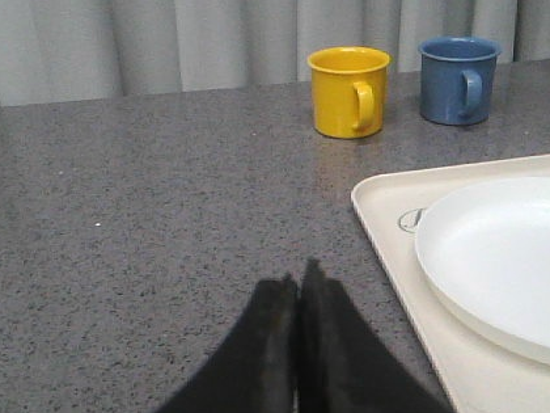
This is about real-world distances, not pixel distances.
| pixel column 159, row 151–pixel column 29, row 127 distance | 162 mm |
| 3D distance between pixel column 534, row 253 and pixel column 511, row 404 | 135 mm |
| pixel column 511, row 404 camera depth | 309 mm |
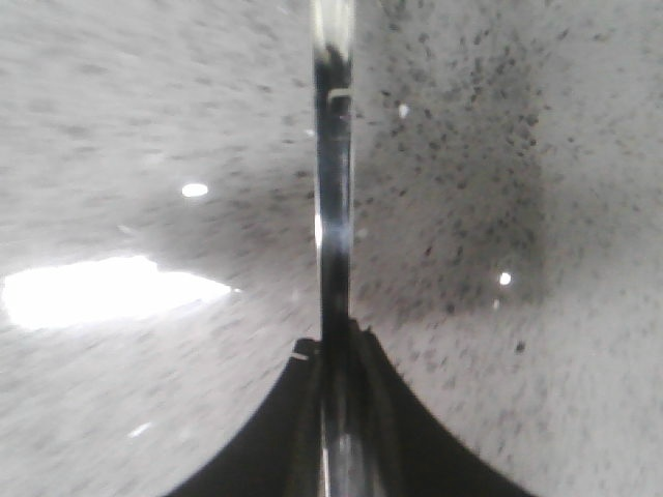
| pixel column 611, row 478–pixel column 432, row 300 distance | 95 mm |
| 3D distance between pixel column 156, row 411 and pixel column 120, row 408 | 11 mm |
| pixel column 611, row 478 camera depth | 181 mm |
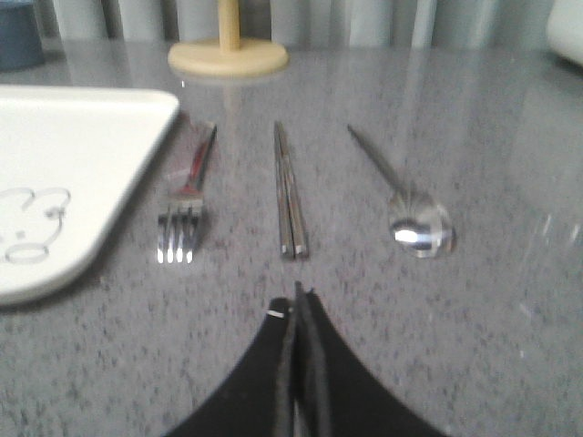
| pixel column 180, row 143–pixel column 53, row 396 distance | 226 mm |
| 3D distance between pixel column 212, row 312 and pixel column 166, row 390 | 41 mm |
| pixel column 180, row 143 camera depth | 357 mm |
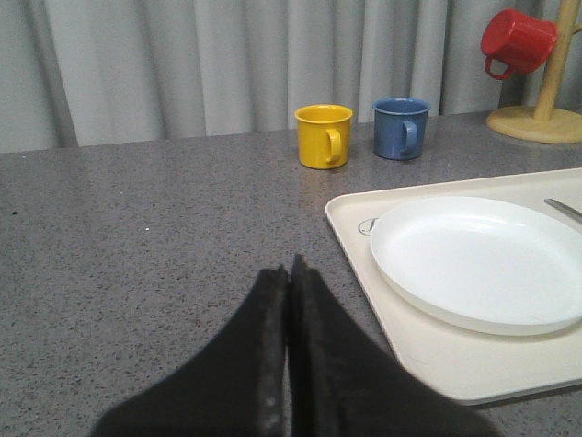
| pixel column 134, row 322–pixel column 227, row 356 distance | 306 mm |
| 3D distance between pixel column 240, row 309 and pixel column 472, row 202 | 417 mm |
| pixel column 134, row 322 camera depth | 356 mm |
